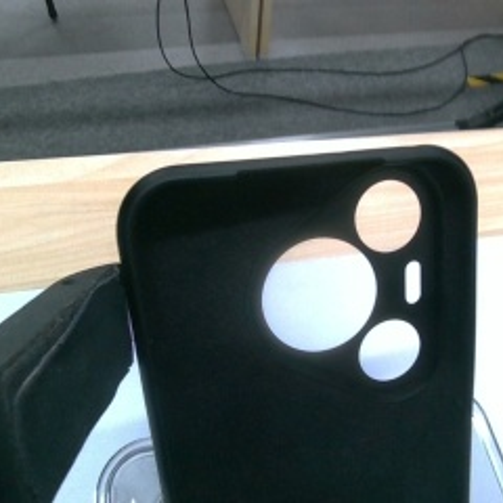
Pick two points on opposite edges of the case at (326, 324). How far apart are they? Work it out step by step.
Actual span ~ 7.0 cm
Opposite edges: (133, 324), (474, 324)
Span in the image = 474 - 133 = 341 px
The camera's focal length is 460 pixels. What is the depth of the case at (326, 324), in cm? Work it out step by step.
Distance from the camera = focal length * actual span / span in the image = 460 * 7.0 / 341 = 9.4 cm
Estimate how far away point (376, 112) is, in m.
1.377
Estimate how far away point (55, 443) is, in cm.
6.7
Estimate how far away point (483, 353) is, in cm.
21.3
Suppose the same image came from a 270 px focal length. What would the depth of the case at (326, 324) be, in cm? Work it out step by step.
Distance from the camera = focal length * actual span / span in the image = 270 * 7.0 / 341 = 5.5 cm
